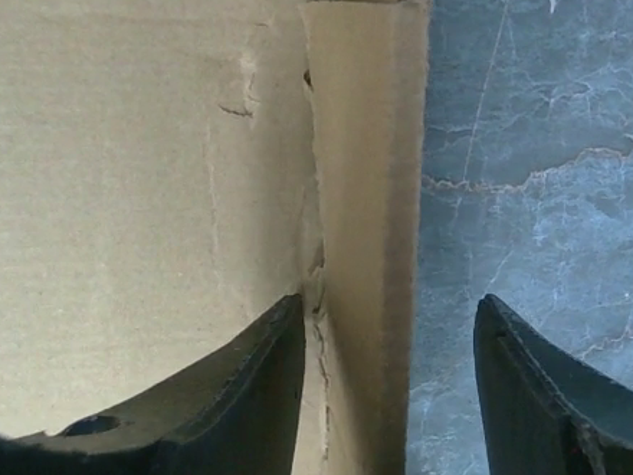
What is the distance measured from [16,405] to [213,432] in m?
0.102

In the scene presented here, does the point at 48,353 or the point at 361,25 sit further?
the point at 48,353

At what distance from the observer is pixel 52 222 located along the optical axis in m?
0.142

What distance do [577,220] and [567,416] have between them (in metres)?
0.096

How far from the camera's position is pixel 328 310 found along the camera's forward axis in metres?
0.145

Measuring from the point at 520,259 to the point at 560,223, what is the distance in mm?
14

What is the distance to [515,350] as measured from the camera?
0.102 m

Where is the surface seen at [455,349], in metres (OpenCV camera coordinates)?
(0.038, 0.031, 0.168)

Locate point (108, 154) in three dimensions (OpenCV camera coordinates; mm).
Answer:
(-43, -18, 138)

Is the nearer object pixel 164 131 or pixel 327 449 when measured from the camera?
pixel 164 131

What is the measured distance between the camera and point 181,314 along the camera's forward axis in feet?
0.505

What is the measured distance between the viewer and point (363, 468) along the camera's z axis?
12.0 centimetres

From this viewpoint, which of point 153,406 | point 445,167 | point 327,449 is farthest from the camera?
point 327,449

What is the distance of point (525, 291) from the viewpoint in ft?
0.538

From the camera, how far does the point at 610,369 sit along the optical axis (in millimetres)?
178

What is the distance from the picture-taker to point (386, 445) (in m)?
0.109

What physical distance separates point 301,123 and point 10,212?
0.064 m

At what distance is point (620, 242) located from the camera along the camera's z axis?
162 mm

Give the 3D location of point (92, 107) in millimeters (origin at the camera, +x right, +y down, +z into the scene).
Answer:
(-45, -27, 134)

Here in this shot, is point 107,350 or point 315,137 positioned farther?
point 107,350

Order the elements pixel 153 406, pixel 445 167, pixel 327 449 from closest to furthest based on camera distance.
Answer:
pixel 153 406, pixel 445 167, pixel 327 449

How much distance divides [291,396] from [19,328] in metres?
0.068

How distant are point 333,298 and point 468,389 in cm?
6.2
